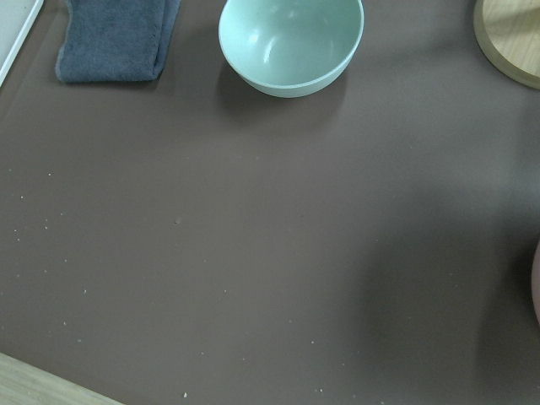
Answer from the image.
Pixel (118,289) has a depth from the camera of 383 millimeters.
From the camera's viewpoint, the farther of pixel (93,73) and pixel (305,323) is pixel (93,73).
The distance from the camera to pixel (73,111) is 439 millimeters.
